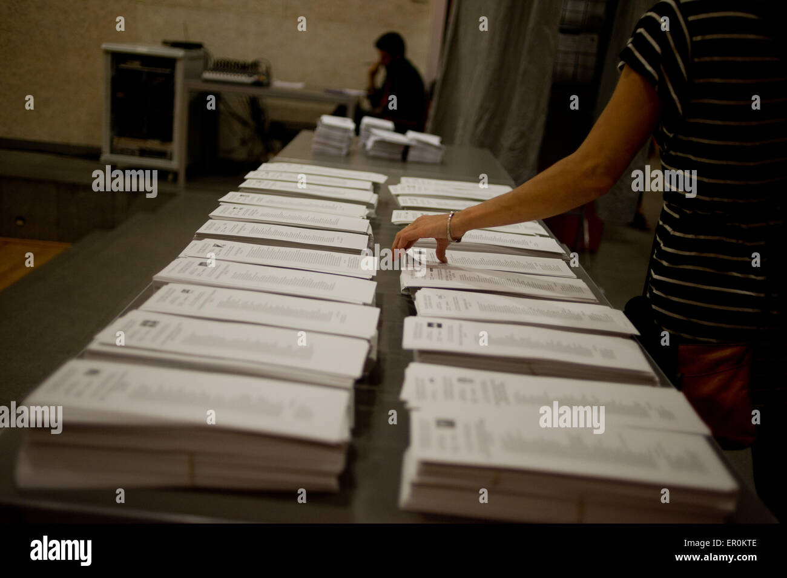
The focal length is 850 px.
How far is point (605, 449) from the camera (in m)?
0.81
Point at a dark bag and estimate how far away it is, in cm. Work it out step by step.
Location: (719, 389)
Endpoints: (700, 344), (742, 448)
Size in pixels = sqrt((742 - 700)^2 + (448 - 344)^2) = 112 px
Physical size ≈ 14.1 cm
Depth = focal length * physical size / size in pixels = 850 * 14.1 / 112 = 107.0 cm
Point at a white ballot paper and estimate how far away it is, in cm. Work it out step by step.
Location: (178, 434)
Endpoints: (29, 430), (348, 434)
Size in pixels = sqrt((348 - 29)^2 + (434 - 430)^2) = 319 px
Physical size ≈ 29.4 cm
Depth = focal length * physical size / size in pixels = 850 * 29.4 / 319 = 78.3 cm
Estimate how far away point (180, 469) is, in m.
0.79
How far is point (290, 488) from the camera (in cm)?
78.8
